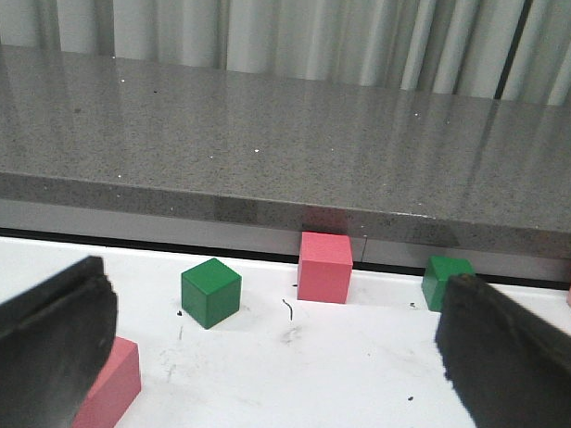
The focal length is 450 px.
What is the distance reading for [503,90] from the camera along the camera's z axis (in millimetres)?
1123

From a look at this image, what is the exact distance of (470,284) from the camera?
0.297 ft

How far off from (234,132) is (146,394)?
0.45 m

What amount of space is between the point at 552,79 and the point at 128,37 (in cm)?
103.5

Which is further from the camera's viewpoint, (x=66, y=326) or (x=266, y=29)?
(x=266, y=29)

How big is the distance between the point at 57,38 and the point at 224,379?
3.414 ft

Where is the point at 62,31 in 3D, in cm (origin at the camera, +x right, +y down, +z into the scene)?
(-52.7, -43.3, 106.9)

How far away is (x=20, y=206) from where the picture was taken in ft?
1.94

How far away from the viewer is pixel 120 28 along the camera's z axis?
106.7cm

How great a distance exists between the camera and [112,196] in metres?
0.57

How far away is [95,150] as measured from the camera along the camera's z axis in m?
0.64

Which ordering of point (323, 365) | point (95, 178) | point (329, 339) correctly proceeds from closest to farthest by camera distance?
point (323, 365) < point (329, 339) < point (95, 178)

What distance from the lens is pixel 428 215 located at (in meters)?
0.57

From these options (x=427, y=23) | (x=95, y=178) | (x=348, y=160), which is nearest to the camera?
(x=95, y=178)

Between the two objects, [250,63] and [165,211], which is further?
[250,63]

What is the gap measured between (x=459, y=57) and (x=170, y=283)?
89.9 centimetres

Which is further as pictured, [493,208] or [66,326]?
[493,208]

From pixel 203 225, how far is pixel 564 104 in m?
1.01

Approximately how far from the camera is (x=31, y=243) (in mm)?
600

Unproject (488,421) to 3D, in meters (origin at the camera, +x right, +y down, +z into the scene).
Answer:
(0.038, 0.039, 0.087)

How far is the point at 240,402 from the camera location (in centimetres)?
42.6

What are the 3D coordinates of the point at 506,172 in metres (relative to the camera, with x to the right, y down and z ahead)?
(0.346, -0.065, 0.713)

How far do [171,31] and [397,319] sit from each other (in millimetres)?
883
